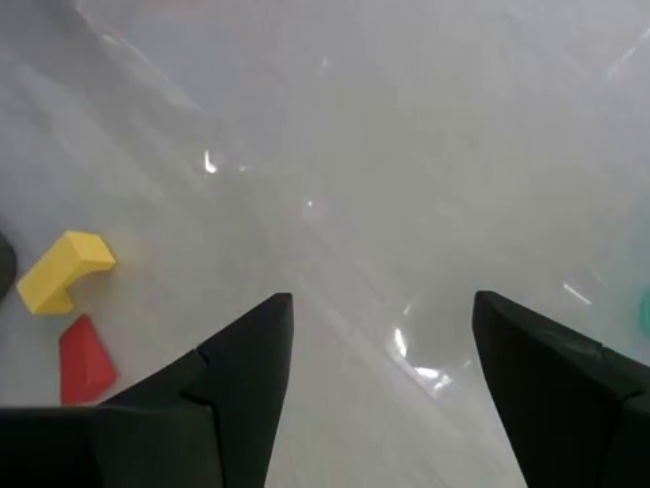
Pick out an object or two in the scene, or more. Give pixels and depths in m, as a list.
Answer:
- red block [83,359]: 0.334 m
- yellow arch block [64,269]: 0.329 m

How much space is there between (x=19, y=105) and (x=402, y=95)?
37.1 centimetres

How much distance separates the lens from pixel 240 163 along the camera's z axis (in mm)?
332

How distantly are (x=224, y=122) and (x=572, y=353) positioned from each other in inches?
12.48

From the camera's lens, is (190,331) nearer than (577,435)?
No

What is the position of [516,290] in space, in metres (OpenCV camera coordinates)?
(0.113, 0.028, 0.252)

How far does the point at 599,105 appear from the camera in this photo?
0.247m

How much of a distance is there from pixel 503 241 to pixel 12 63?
48.5 centimetres

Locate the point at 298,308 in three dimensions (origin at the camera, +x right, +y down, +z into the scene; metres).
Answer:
(-0.017, 0.044, 0.301)

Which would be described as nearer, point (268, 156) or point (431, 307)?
point (431, 307)

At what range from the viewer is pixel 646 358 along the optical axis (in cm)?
22.3

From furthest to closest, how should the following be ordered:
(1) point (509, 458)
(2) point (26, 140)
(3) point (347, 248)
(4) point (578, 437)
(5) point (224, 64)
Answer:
(2) point (26, 140), (5) point (224, 64), (3) point (347, 248), (1) point (509, 458), (4) point (578, 437)

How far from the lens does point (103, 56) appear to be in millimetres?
399

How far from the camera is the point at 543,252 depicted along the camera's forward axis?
248mm

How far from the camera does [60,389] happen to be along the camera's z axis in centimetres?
36.7

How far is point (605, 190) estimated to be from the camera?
240 millimetres

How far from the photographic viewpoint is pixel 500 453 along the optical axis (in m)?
0.244

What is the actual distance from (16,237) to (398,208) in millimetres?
347
